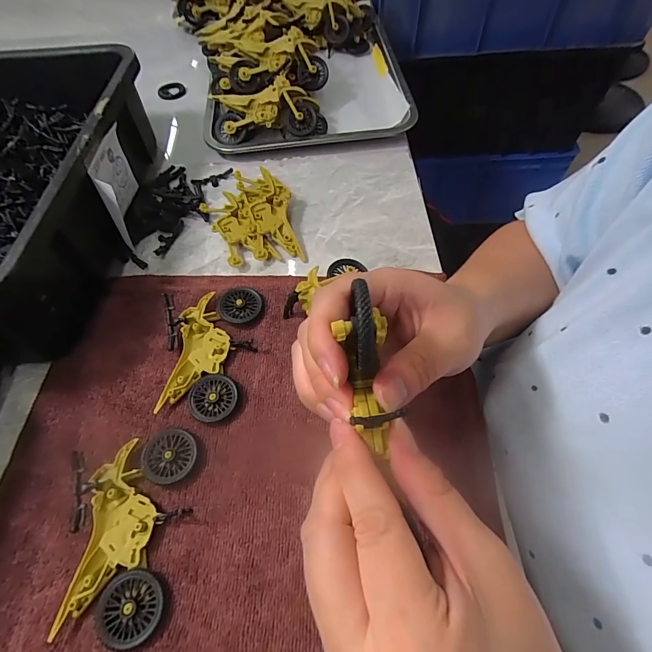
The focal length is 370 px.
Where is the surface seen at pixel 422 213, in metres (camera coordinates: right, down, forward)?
(0.102, -0.119, 0.393)

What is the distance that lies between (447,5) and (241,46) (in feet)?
1.595

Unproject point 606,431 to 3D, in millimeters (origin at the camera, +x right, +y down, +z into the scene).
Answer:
(147, 55, 195)

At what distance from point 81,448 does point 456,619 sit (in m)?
0.270

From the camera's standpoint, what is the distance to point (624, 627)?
0.171 meters

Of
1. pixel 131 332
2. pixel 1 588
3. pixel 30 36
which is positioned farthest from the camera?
pixel 30 36

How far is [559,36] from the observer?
722 millimetres

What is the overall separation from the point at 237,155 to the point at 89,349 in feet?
0.914

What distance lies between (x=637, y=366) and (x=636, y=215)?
87mm

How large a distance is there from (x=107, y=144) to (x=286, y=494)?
13.80 inches

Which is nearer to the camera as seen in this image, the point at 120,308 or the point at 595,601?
the point at 595,601

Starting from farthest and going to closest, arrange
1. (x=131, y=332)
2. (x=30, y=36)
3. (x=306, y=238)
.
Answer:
(x=30, y=36) → (x=306, y=238) → (x=131, y=332)

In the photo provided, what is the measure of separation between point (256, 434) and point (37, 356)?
0.652 ft

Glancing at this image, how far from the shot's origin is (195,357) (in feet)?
0.979

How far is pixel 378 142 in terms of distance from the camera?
453 millimetres

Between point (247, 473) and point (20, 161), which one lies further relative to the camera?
point (20, 161)

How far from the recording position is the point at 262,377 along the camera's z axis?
11.64 inches

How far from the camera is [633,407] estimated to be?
18.6 cm

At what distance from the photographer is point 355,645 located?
0.111 m

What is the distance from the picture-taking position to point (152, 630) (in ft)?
0.693

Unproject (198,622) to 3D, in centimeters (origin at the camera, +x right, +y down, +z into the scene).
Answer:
(-7.4, 17.1, 21.5)

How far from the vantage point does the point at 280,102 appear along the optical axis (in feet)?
1.436

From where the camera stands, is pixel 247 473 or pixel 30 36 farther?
pixel 30 36
